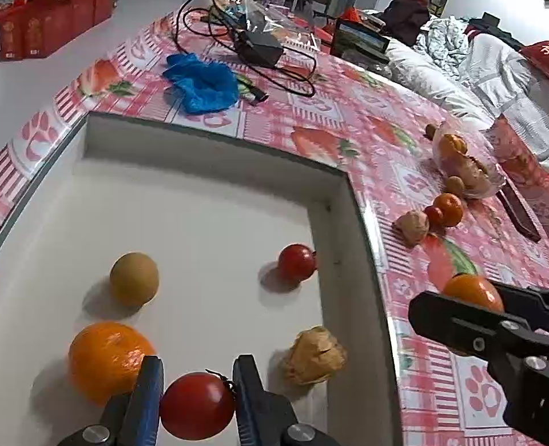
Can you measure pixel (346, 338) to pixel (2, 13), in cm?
Approximately 238.4 centimetres.

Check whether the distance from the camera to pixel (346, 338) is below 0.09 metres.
No.

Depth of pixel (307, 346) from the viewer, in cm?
Approximately 16.4 centimetres.

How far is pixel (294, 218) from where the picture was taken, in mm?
Approximately 264 millimetres.

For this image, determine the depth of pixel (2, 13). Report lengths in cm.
Approximately 135.1 centimetres.

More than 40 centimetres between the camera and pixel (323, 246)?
No.

